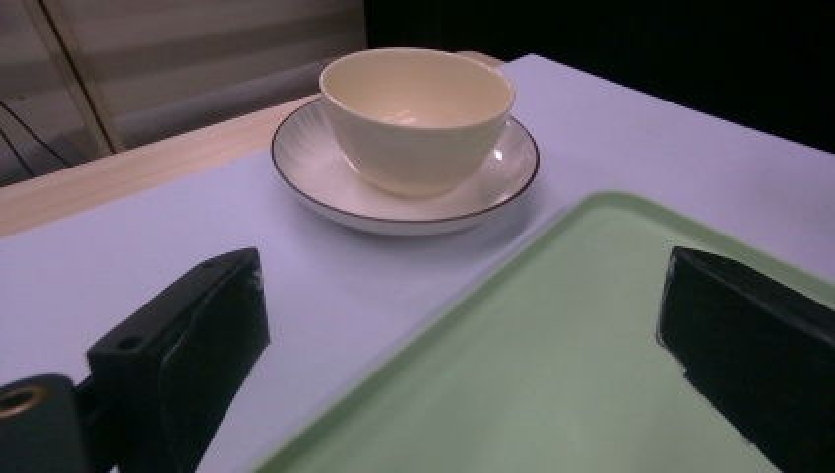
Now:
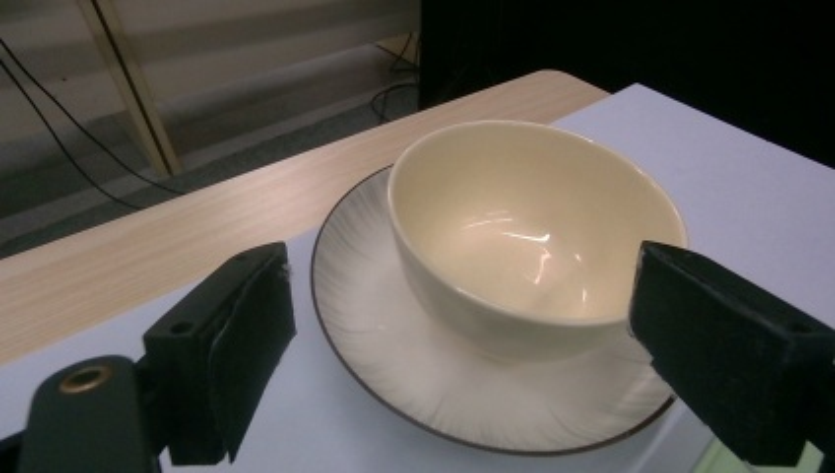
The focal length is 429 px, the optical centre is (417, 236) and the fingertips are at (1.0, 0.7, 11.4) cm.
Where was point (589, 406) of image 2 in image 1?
[481, 199]
